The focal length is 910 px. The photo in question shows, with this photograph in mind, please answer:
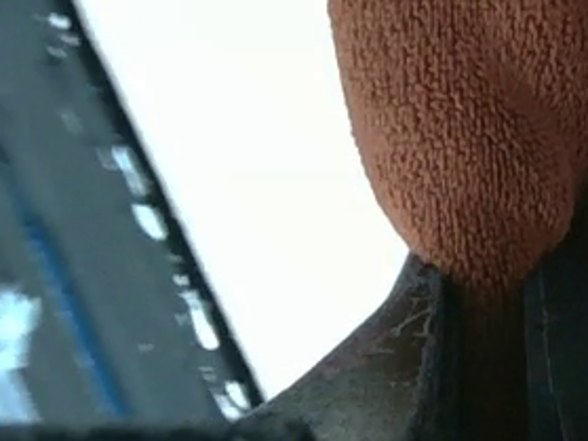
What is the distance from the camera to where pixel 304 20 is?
20.8 cm

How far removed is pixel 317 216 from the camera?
0.22 metres

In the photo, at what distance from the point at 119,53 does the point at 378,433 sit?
212 millimetres

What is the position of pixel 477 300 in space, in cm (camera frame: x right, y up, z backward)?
(2.3, -1.0, -11.3)

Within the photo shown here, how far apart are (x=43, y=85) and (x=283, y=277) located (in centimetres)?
10.9

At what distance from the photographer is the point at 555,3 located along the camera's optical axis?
0.353 feet

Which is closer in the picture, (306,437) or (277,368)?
(306,437)

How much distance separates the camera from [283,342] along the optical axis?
24.7 cm

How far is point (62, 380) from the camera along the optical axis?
332 mm

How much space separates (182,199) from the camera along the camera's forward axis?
26.5 cm

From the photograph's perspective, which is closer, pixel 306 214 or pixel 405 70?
pixel 405 70

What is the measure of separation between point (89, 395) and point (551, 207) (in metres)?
0.23

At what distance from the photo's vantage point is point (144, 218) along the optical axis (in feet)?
0.92

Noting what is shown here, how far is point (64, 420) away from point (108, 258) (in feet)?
0.22

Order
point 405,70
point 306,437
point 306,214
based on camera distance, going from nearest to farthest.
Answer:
1. point 306,437
2. point 405,70
3. point 306,214

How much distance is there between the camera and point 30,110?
0.31 m

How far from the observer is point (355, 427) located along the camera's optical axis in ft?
0.25

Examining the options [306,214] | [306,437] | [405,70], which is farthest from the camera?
[306,214]

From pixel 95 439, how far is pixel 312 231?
0.19 m

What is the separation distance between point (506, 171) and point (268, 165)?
0.12 m

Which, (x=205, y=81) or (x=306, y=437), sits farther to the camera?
(x=205, y=81)

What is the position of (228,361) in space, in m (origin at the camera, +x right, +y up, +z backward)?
(-0.016, -0.038, -0.267)

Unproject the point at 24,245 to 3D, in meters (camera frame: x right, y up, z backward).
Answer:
(-0.083, -0.007, -0.327)
